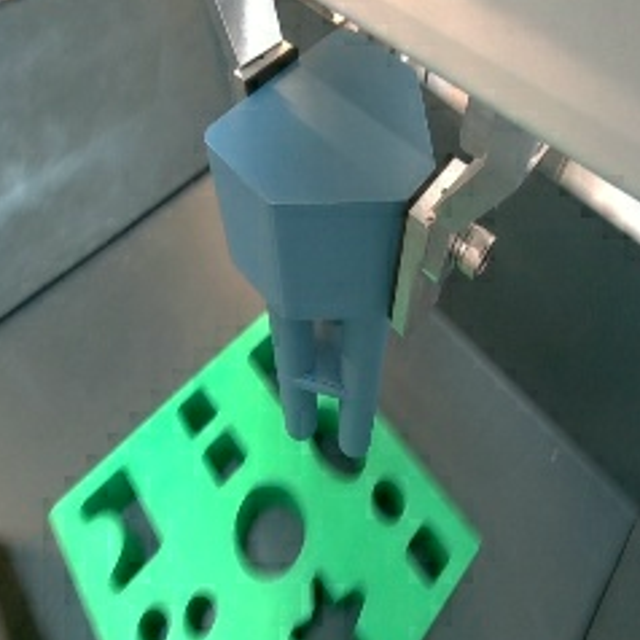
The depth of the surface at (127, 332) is 43.1 cm.
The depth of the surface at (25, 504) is 35.4 cm.
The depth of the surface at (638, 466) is 34.6 cm.
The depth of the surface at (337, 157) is 12.5 cm.
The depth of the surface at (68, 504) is 30.8 cm.
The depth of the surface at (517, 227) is 33.4 cm.
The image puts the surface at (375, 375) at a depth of 18.4 cm.
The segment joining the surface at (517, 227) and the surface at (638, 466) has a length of 18.2 cm.
